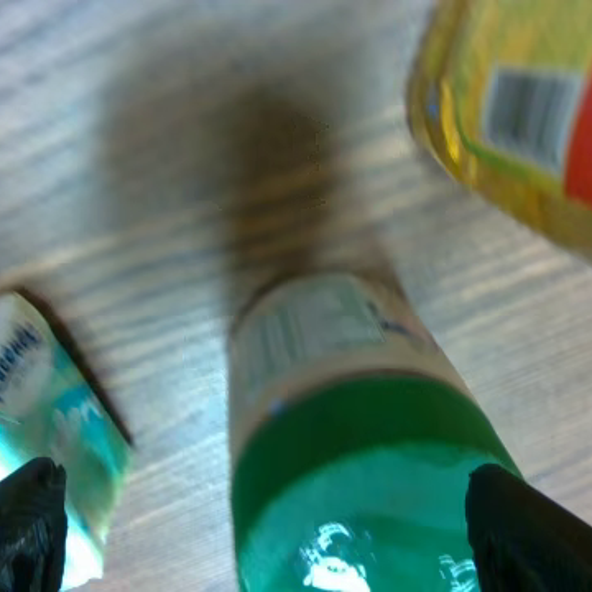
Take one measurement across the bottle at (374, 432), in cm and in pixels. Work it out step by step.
True size: about 6.1 cm
Edges: (231, 432), (494, 432)
Apparent size = 494 - 231 = 263 px
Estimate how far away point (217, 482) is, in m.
0.209
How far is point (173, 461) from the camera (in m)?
0.201
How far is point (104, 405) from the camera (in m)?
0.187
